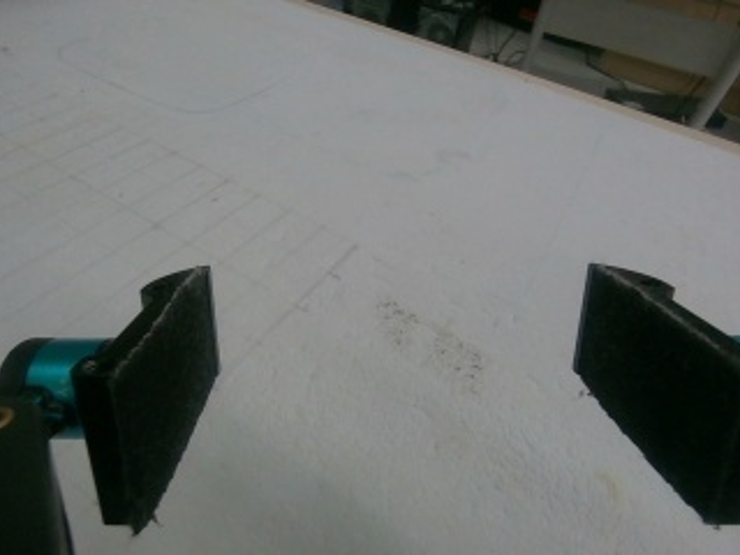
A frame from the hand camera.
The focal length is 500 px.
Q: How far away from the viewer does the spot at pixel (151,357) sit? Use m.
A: 0.072 metres
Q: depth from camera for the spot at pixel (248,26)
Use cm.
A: 41.5 centimetres
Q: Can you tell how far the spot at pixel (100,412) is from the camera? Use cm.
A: 6.1 centimetres
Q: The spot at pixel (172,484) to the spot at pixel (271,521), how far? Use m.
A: 0.031 metres
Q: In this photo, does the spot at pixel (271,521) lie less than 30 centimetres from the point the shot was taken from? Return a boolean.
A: true
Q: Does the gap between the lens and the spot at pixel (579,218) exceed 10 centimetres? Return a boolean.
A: true
